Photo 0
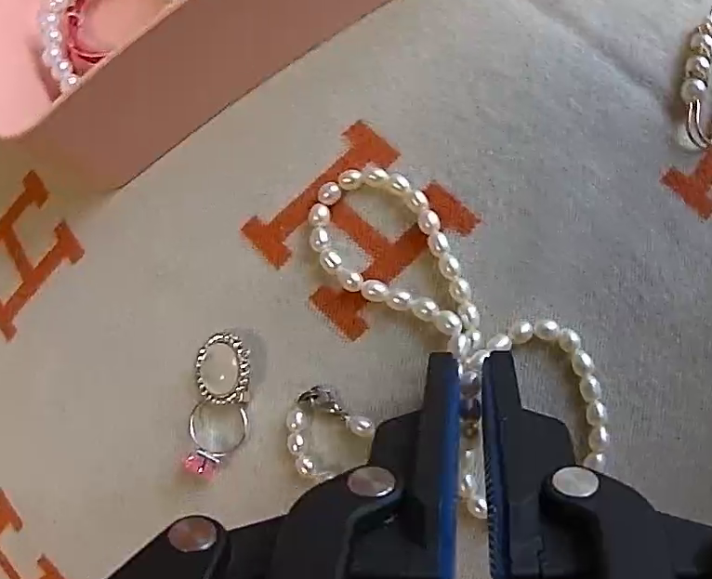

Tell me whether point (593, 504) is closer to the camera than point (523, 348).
yes

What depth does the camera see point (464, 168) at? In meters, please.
That's 0.147 m.

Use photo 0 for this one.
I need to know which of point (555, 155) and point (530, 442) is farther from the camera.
Point (555, 155), by depth.

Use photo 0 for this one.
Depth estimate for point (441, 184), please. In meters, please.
Depth: 0.147 m.

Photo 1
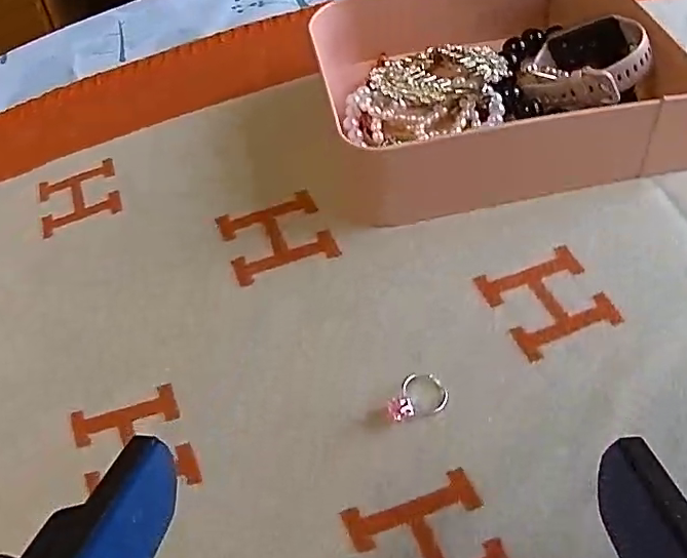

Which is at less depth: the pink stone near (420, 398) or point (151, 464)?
I'd say point (151, 464).

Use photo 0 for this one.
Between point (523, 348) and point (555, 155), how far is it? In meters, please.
They're about 0.052 m apart.

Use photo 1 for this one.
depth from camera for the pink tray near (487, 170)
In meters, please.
0.259 m.

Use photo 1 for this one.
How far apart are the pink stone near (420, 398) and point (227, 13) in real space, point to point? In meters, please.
Best guess: 0.313 m.

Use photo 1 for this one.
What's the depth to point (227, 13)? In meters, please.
It's 0.410 m away.

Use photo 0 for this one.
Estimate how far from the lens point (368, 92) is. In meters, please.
Approximately 0.156 m.

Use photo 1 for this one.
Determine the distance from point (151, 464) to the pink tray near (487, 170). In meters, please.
Close to 0.198 m.

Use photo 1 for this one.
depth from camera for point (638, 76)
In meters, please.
Approximately 0.275 m.

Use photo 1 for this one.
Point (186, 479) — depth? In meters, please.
That's 0.219 m.

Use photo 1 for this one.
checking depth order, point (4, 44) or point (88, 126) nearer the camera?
It looks like point (88, 126) is nearer.

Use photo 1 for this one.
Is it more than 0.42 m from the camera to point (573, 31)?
no

